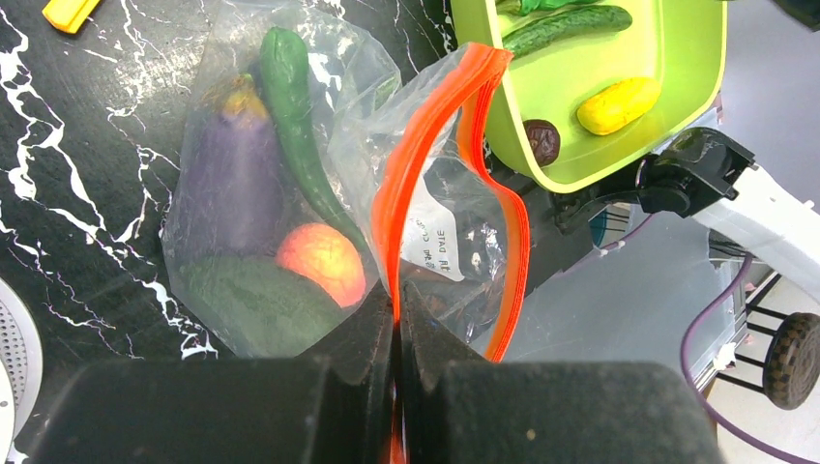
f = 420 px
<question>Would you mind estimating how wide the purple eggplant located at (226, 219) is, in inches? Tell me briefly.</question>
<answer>Maybe 2.8 inches.</answer>
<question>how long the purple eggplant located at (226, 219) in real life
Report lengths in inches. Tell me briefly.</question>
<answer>I'd put the purple eggplant located at (226, 219) at 5.0 inches.</answer>
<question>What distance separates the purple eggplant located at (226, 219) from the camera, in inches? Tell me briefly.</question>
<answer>12.6 inches or so.</answer>
